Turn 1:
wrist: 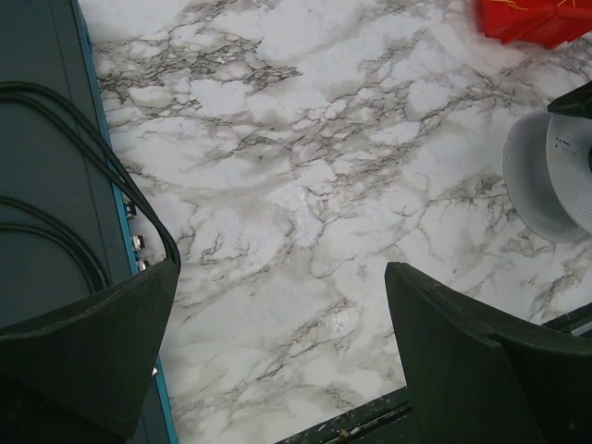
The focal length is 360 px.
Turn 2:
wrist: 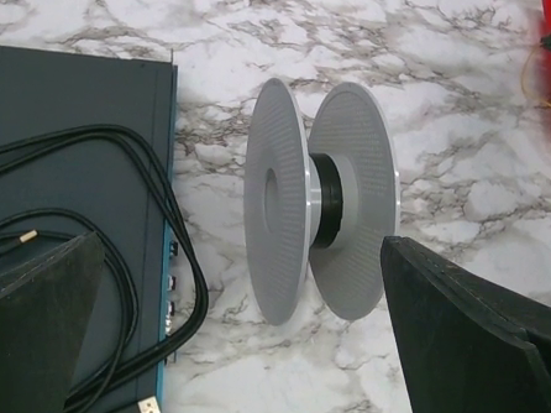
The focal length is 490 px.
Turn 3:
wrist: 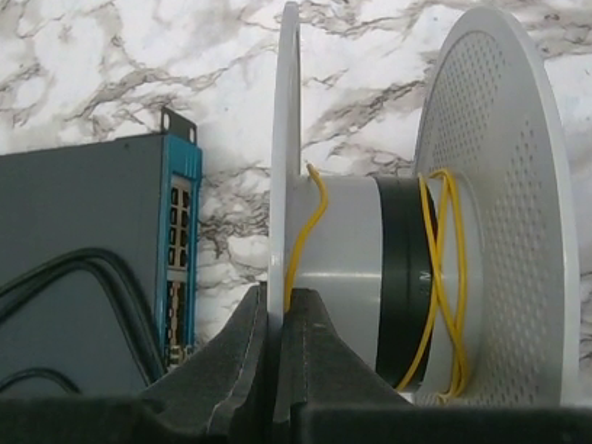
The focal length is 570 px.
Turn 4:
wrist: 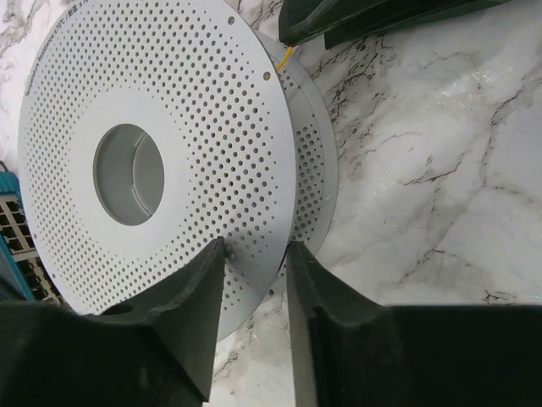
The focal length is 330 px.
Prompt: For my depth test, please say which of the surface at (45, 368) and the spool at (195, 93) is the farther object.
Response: spool at (195, 93)

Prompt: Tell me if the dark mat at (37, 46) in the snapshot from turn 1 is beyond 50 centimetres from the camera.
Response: No.

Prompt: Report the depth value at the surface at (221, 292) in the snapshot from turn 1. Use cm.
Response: 35.9

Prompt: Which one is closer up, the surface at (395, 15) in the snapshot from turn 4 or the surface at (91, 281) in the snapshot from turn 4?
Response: surface at (395, 15) in the snapshot from turn 4

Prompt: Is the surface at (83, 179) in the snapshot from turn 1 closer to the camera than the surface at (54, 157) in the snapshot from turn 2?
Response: Yes.

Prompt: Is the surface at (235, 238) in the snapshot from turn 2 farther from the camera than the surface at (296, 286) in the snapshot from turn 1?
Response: Yes.

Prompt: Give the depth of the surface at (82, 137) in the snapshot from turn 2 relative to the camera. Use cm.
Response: 43.4

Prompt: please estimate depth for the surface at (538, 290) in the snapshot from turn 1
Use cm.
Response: 49.6

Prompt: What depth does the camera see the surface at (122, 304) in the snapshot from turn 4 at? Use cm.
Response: 7.8

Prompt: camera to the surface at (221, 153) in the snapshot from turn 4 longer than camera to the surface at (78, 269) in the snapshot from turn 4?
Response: No.

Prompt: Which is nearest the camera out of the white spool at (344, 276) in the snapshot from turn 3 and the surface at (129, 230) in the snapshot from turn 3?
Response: white spool at (344, 276) in the snapshot from turn 3

